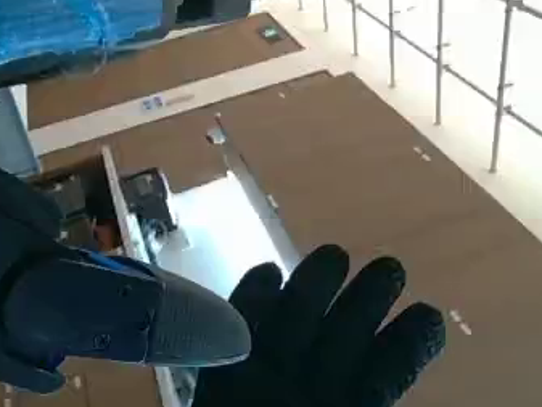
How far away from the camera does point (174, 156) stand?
3.912m

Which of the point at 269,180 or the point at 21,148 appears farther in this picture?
the point at 269,180

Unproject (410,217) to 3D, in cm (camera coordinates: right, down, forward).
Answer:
(69.8, 7.0, 335.1)

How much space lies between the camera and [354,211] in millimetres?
3409

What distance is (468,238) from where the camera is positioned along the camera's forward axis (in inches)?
127.36

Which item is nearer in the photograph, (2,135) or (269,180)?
(2,135)

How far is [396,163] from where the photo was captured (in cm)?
368.8

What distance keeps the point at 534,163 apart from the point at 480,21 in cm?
93.9

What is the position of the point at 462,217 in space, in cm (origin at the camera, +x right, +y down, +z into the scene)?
(94.6, 6.8, 334.0)

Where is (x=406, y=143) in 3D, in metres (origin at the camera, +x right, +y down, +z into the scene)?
(0.773, -0.351, 3.812)

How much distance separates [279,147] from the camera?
3.834 metres

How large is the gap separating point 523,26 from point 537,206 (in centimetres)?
106.7

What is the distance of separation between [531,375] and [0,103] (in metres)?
2.372

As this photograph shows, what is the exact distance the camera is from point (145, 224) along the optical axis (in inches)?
135.12

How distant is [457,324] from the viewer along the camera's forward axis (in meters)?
2.867

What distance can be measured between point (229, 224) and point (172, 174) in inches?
19.91

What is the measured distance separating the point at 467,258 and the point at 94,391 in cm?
182.0

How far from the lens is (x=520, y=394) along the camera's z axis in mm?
2615

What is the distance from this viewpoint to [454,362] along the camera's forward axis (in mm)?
2728

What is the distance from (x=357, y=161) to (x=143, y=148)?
4.392 feet
